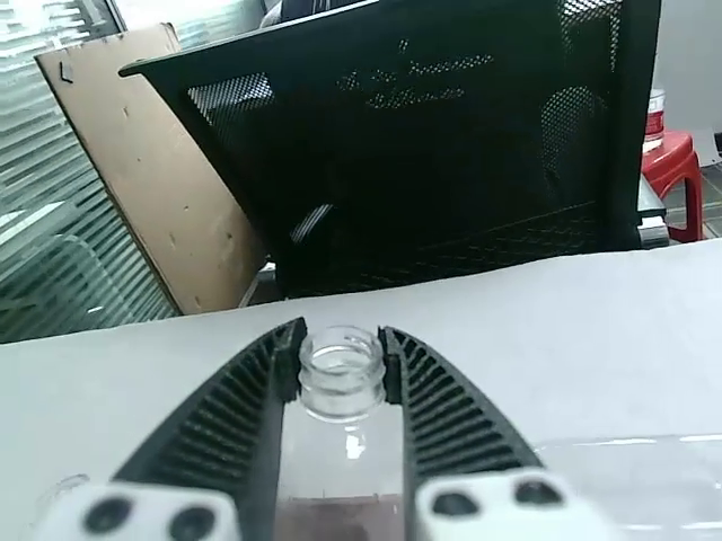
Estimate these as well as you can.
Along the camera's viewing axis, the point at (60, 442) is 37.9 centimeters out.
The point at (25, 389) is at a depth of 46.0 centimeters.
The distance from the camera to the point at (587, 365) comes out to 33.1 centimeters.
